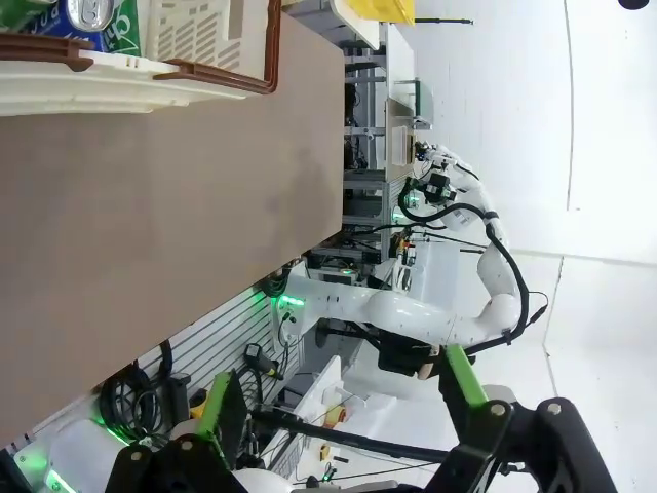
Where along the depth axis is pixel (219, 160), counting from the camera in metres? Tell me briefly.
Somewhere near 0.69 m.
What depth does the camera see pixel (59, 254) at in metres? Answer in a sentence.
Its depth is about 0.37 m.
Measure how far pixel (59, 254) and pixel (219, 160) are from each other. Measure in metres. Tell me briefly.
Estimated: 0.39 m.
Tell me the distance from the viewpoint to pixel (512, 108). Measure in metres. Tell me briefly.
Somewhere near 3.14 m.
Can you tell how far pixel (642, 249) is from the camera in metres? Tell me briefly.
Estimated at 2.95 m.
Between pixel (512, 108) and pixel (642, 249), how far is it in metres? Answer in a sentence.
It's about 2.09 m.
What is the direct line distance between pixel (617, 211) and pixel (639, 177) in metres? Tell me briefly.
0.45 m or so.
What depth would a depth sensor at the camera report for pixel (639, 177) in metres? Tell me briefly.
Around 2.79 m.
